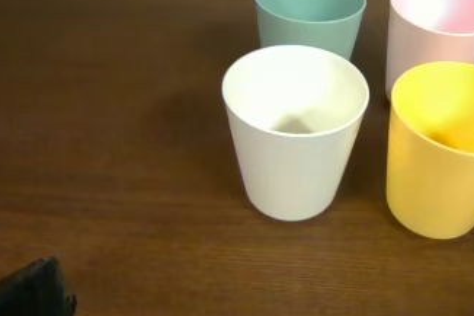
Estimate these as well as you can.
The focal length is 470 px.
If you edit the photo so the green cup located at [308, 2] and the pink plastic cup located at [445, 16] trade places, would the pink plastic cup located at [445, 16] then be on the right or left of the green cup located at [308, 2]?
Left.
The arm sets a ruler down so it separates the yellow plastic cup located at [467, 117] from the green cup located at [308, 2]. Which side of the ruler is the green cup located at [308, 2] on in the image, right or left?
Left.
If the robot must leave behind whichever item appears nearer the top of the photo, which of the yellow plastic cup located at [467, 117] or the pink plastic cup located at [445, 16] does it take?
The yellow plastic cup.
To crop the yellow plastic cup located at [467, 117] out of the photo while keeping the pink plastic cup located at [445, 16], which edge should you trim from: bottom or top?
Bottom.
